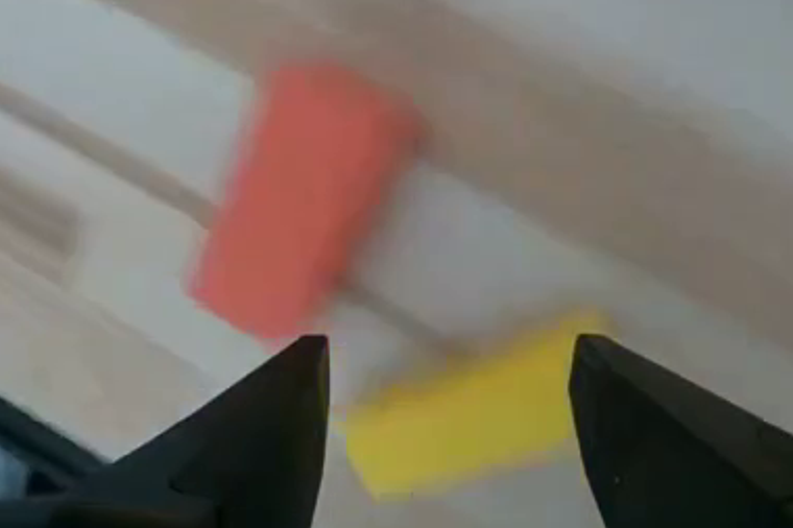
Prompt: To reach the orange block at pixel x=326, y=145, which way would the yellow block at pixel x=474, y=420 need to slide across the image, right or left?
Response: Left

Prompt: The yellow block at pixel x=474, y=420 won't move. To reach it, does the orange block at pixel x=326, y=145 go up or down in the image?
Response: Down

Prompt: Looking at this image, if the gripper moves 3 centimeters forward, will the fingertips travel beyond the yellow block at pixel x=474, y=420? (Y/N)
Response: N

